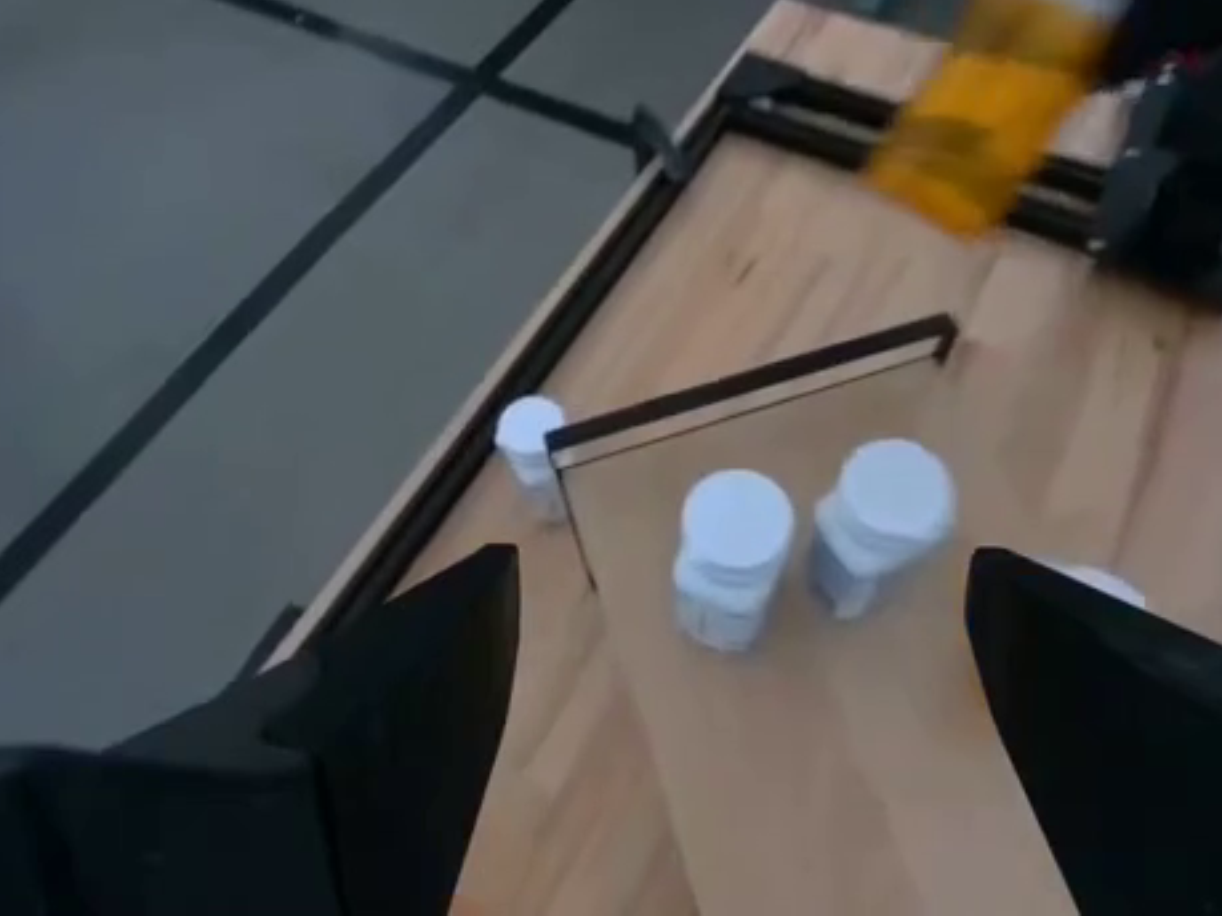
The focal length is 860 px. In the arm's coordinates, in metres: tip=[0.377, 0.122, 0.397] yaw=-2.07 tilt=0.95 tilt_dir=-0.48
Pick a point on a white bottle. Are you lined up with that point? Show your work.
White bottle: at (885, 512)
Spot straight below the gripper: (737, 880)
Offset right in the picture ~ 0.053 m
Offset up in the picture ~ 0.101 m
Picture right, in the arm's axes = (cos(yaw), sin(yaw)) = (cos(-2.07), sin(-2.07)) = (-0.479, -0.878)
Picture up, in the arm's axes = (-sin(yaw), cos(yaw)) = (0.878, -0.479)
Move = offset right * picture right + offset up * picture up = 0.053 * (-0.479, -0.878) + 0.101 * (0.878, -0.479) = (0.063, -0.095) m
Goal = tip + move = (0.377, 0.122) + (0.063, -0.095) = (0.440, 0.027) m
Length of the move = sqrt(0.063**2 + (-0.095)**2) = 0.114 m
Lined up (within 0.02 m)? 0.114 >= 0.02, so no
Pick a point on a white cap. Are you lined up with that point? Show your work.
White cap: at (738, 512)
Spot straight below the gripper: (737, 880)
Offset right in the picture ~ 0.004 m
Offset up in the picture ~ 0.106 m
Picture right, in the arm's axes = (cos(yaw), sin(yaw)) = (cos(-2.07), sin(-2.07)) = (-0.479, -0.878)
Picture up, in the arm's axes = (-sin(yaw), cos(yaw)) = (0.878, -0.479)
Move = offset right * picture right + offset up * picture up = 0.004 * (-0.479, -0.878) + 0.106 * (0.878, -0.479) = (0.091, -0.054) m
Goal = tip + move = (0.377, 0.122) + (0.091, -0.054) = (0.468, 0.068) m
Length of the move = sqrt(0.091**2 + (-0.054)**2) = 0.106 m
Lined up (within 0.02 m)? 0.106 >= 0.02, so no
